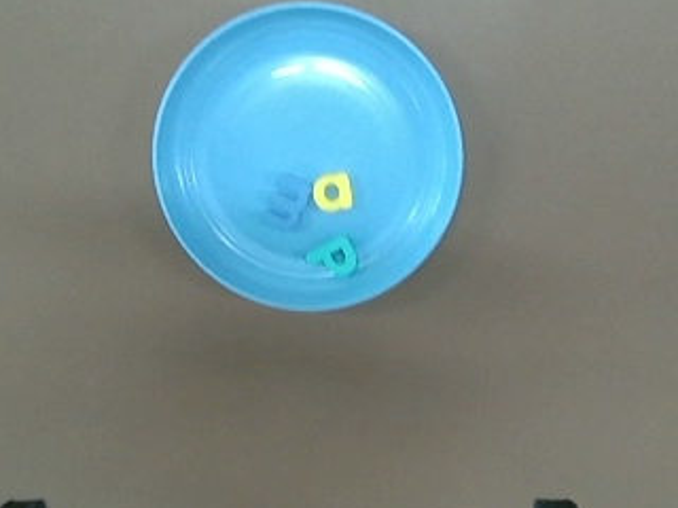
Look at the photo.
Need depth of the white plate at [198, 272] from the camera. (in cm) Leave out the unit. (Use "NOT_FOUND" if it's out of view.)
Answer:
NOT_FOUND
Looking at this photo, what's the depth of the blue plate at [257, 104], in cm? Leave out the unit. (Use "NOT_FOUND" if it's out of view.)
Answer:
53.2
